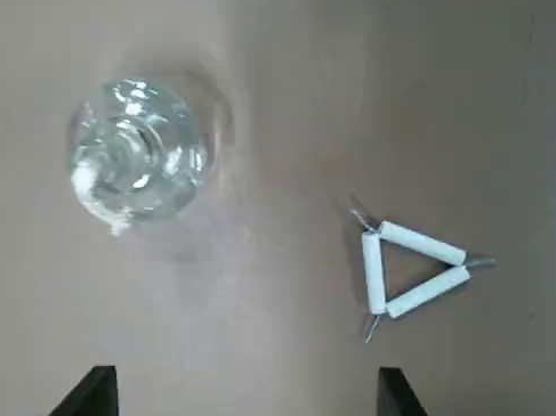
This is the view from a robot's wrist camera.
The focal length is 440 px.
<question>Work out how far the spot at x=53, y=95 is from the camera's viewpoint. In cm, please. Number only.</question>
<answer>28</answer>
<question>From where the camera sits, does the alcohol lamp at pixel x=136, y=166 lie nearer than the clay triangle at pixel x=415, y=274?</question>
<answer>yes</answer>
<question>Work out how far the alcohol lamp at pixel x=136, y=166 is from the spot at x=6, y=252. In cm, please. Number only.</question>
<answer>16</answer>
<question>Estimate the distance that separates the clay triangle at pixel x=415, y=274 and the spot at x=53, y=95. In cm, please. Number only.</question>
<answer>26</answer>
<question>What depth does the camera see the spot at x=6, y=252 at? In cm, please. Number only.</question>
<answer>31</answer>
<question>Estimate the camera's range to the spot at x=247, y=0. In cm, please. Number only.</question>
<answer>26</answer>
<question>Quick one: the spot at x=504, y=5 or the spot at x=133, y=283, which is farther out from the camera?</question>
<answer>spot at x=133, y=283</answer>
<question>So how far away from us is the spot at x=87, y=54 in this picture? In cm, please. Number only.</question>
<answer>27</answer>
